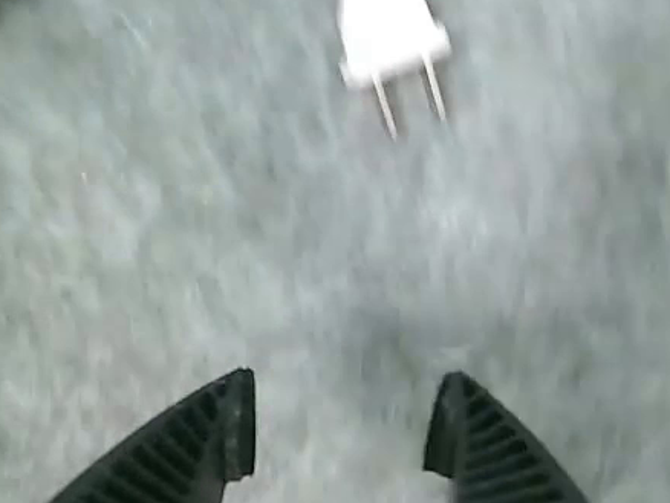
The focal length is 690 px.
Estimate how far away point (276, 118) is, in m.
0.168
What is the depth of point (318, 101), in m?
0.169
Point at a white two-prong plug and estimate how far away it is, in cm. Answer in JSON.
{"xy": [392, 34], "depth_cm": 15.4}
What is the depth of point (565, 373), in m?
0.194
